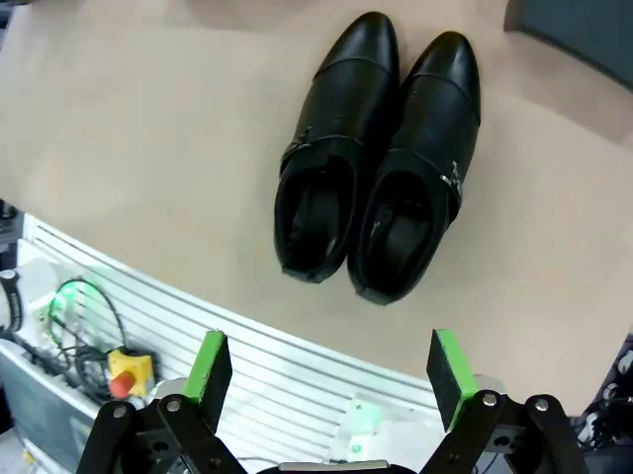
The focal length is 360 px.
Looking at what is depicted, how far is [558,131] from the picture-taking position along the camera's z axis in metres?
0.313

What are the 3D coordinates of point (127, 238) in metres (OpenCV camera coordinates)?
(-0.251, -0.007, 0.429)

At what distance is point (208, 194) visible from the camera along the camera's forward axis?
398 millimetres

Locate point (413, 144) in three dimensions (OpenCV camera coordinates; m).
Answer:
(0.074, -0.076, 0.263)

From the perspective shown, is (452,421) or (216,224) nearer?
(452,421)

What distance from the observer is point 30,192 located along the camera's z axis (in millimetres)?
462

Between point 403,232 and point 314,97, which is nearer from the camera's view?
point 403,232

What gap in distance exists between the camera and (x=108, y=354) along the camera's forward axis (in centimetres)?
62.9

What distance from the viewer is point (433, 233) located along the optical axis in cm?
27.6

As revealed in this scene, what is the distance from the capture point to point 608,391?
3.291 feet

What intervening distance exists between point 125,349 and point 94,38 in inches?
21.68

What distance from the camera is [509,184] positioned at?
0.333 meters

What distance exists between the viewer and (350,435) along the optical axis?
0.538 m

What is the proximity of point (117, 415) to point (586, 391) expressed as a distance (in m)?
0.501

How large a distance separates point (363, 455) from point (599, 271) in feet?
1.446

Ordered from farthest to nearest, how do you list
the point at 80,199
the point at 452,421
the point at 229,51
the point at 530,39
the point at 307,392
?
1. the point at 307,392
2. the point at 80,199
3. the point at 229,51
4. the point at 530,39
5. the point at 452,421

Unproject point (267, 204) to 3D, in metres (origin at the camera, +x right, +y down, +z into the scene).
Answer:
(-0.054, -0.042, 0.386)

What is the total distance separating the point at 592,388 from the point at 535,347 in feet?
0.417

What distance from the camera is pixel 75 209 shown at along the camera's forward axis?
0.443 metres

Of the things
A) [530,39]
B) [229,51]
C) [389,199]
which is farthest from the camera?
[229,51]

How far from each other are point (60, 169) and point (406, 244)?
0.501 m

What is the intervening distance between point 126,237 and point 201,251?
0.390 feet

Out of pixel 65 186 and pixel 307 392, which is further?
pixel 307 392
